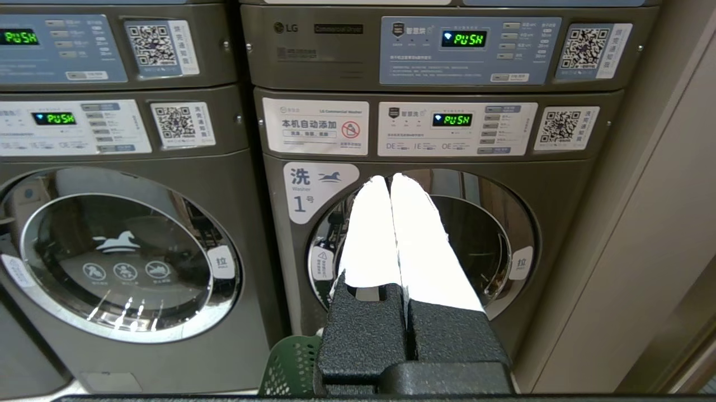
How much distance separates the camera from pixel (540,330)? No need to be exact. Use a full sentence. From the lens, pixel (540,330) is about 105cm away.
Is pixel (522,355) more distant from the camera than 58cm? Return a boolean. true
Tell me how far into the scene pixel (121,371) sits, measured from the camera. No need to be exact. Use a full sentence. In camera coordinates, pixel (121,371) has a depth of 107cm.
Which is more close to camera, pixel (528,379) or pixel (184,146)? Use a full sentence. From the camera's viewpoint, the closer of pixel (528,379) and pixel (184,146) is pixel (184,146).
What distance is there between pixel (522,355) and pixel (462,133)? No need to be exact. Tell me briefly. Straight-line distance, pixel (522,355) to pixel (462,133): 84cm.
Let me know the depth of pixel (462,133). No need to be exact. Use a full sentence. As far as I can tell, pixel (462,133) is 66cm from the camera.
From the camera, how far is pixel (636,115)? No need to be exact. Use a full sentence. Along the camera's viewing axis, pixel (636,115) is 69cm out.
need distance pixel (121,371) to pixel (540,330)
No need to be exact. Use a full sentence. The real-world distance between pixel (121,371) and pixel (540,330) is approximately 124cm.
